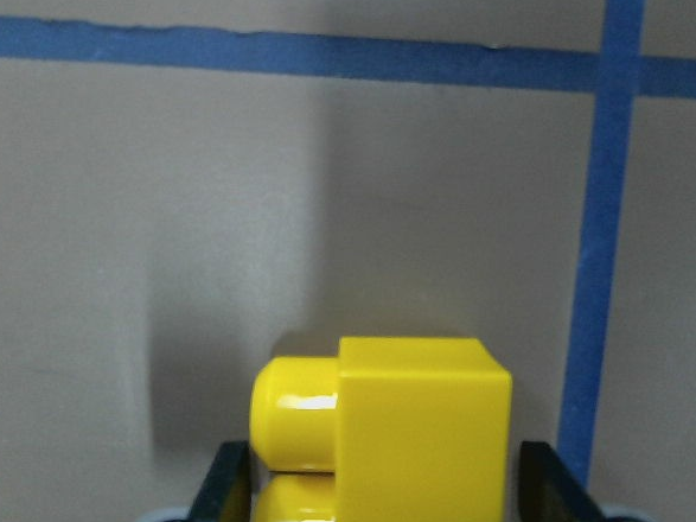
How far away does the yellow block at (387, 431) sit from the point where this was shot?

12.7 centimeters

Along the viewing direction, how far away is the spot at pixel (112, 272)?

15.0 centimeters

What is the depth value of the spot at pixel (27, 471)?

15.6 centimeters

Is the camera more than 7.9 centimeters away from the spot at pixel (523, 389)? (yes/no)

yes

